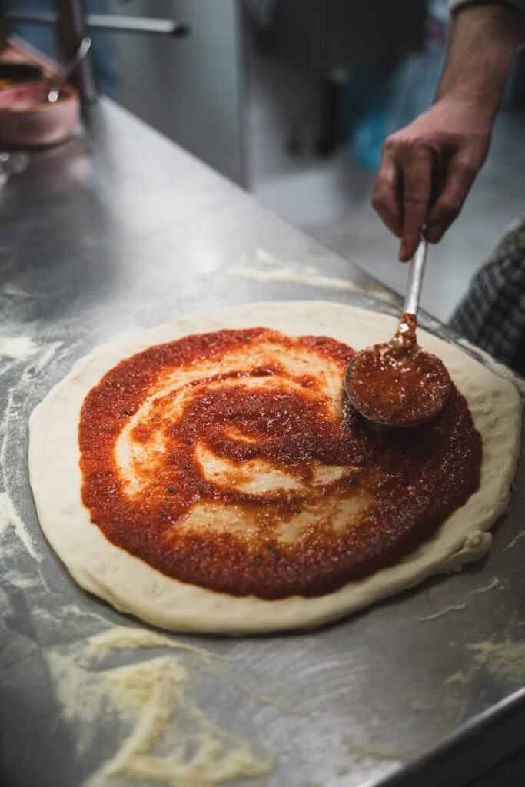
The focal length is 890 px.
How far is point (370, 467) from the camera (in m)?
0.41
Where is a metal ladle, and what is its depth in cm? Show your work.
Location: (400, 369)
Edge pixels: (389, 426), (423, 238)
Size in pixels = √((423 - 389)² + (426 - 238)²) = 191 px
Real size ≈ 9.5 cm
Distance from the camera = focal length × real size / size in pixels = 890 × 9.5 / 191 = 44.3 cm
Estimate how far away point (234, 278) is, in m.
0.55
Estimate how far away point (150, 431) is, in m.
0.44
